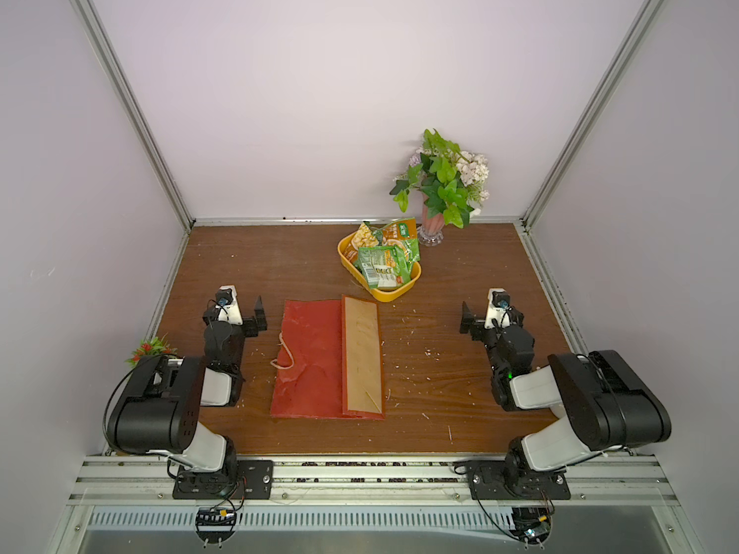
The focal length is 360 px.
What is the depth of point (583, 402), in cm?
46.9
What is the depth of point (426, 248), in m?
1.168
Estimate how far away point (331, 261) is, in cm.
112.1
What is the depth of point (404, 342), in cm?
95.5
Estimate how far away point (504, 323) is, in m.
0.796
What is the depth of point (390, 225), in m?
1.074
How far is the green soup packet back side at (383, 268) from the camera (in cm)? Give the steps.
Edge pixels: (383, 245), (383, 290)
Real span ≈ 13.1 cm
Apparent span = 290 − 245 = 45 px
Depth = focal length × real span / apparent span = 360 × 13.1 / 45 = 104.8 cm
